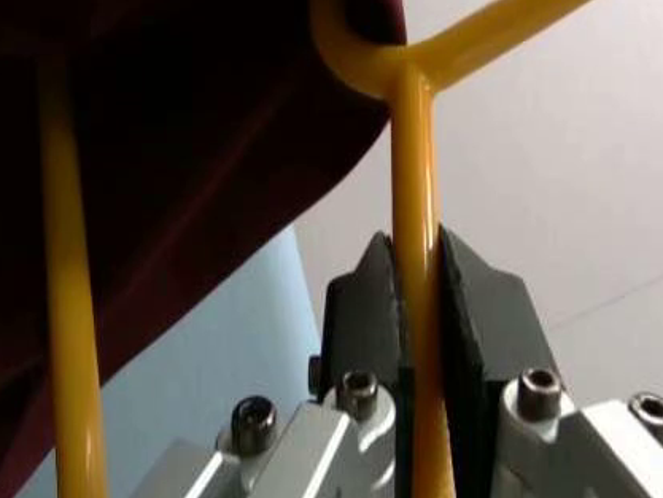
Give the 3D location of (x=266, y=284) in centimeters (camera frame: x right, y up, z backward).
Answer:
(-6.2, -2.6, -50.7)

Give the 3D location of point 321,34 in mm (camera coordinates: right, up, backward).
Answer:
(-2, 44, -143)

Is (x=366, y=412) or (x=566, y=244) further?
(x=566, y=244)

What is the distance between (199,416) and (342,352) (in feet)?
1.26

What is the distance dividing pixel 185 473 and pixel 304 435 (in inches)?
0.72

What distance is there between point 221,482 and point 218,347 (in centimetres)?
41.2

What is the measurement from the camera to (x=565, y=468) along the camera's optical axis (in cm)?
7.3

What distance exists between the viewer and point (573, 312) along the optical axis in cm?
66.6

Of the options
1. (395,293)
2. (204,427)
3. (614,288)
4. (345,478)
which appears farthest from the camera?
(614,288)

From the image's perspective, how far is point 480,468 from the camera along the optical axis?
0.09 metres

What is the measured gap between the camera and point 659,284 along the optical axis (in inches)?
26.09

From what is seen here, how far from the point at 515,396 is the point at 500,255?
2.189 feet

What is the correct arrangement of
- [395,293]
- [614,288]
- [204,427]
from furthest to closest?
1. [614,288]
2. [204,427]
3. [395,293]

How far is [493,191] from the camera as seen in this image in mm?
764

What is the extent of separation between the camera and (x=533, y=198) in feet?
2.46

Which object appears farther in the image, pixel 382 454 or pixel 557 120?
pixel 557 120

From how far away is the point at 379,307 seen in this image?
0.11m

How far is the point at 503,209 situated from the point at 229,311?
1.448ft

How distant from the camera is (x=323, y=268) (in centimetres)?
73.5

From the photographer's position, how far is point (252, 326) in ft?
1.59

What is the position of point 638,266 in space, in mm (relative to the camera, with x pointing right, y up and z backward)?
(422, -18, -678)

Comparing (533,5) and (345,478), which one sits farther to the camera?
(533,5)
